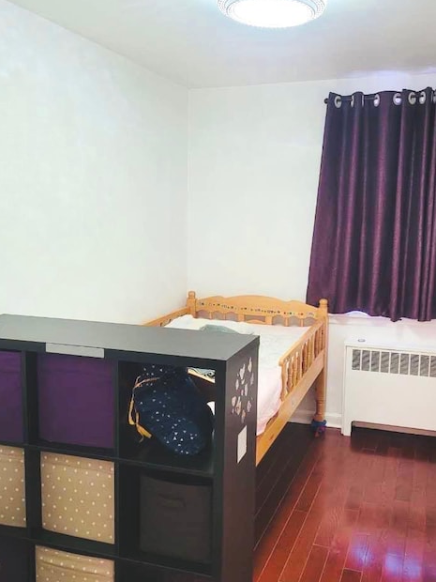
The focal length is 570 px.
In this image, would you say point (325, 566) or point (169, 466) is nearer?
point (169, 466)

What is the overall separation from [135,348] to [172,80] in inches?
108

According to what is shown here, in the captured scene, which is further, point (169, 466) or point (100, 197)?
point (100, 197)

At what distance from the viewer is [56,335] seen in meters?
2.03

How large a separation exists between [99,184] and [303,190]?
158 cm

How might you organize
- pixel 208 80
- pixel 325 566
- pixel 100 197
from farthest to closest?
1. pixel 208 80
2. pixel 100 197
3. pixel 325 566

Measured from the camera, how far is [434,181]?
12.1 ft

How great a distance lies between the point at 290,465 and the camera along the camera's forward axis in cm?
358

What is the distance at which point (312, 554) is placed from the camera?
8.56ft

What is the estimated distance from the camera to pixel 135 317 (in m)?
3.72

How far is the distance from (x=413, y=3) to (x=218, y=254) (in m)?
2.41

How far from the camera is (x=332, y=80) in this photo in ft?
13.0

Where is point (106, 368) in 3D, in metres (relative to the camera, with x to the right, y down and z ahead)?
(-0.37, 0.26, 1.90)

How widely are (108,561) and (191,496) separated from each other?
40 cm

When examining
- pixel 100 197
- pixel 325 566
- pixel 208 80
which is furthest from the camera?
pixel 208 80

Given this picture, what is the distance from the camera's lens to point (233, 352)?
1790mm

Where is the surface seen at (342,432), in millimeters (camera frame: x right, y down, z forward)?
(918, 1040, 4095)

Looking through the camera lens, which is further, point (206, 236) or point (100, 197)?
point (206, 236)

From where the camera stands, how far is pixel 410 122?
3.74 m

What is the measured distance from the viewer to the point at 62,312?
2.97 m

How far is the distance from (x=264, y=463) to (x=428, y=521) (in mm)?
1082

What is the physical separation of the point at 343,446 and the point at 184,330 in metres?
2.25

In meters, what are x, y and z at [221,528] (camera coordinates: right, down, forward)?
(0.01, 0.76, 1.81)
